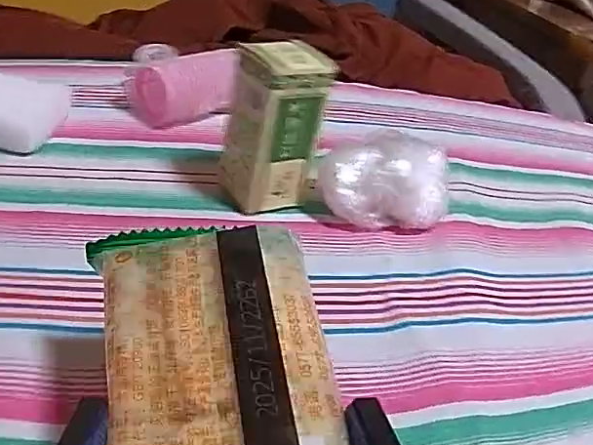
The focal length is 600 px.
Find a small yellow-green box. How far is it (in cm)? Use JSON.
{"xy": [286, 78], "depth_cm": 23.0}
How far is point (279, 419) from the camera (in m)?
0.11
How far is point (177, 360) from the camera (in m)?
0.12
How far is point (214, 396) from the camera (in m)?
0.11
